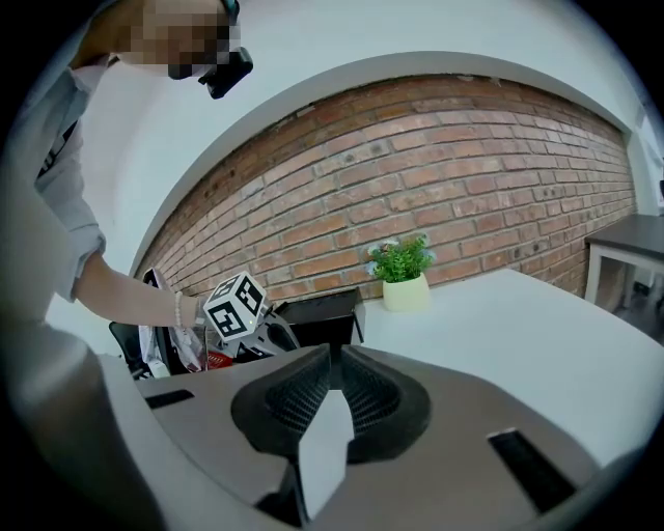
Need depth of the plant seen at 402,275 from the camera.
approximately 388mm
How much more distant from the viewpoint is the point at 206,284 than the box seen at 323,310?
approximately 356mm
How far back from the lens is the point at 468,179?
approximately 366mm
For the log: distance between the plant seen at 402,275 and the box seen at 323,310?
approximately 222mm
I'd like the distance from the camera to the point at 389,215.
approximately 450mm
What is the depth value of the point at 434,325?
approximately 305mm
Quick one: depth of the point at 418,228?
approximately 436mm
